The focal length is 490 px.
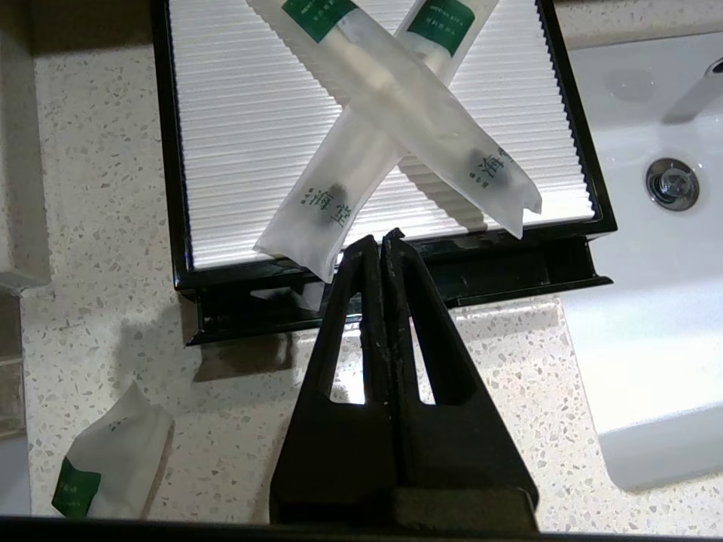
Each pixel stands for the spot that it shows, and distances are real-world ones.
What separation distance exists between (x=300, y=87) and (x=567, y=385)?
0.23 meters

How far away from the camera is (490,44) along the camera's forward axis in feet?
0.87

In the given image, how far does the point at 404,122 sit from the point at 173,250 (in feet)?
0.40

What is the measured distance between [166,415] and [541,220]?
0.686ft

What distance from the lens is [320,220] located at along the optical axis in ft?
0.71

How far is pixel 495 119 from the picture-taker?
0.26 metres

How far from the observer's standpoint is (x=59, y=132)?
29.5cm

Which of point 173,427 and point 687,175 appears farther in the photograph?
point 687,175

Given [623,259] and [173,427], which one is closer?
[173,427]

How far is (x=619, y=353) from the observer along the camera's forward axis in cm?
45.3

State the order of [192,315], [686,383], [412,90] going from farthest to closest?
[686,383]
[192,315]
[412,90]

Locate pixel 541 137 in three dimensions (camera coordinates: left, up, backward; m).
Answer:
(-0.092, 0.069, -0.257)

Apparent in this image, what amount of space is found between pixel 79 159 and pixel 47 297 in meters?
0.09

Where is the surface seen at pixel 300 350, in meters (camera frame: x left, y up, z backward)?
(0.036, -0.046, -0.283)

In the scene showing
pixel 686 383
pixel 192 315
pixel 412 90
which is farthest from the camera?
pixel 686 383

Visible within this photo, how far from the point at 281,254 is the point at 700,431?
0.39 metres

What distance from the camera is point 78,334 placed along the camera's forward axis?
0.879ft

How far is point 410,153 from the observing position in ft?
0.80

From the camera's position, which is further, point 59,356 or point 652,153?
point 652,153

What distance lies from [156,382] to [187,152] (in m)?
0.13

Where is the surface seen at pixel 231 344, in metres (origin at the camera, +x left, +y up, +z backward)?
(0.075, -0.042, -0.278)

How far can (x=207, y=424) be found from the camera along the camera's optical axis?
0.875ft

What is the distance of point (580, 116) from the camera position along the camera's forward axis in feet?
0.86
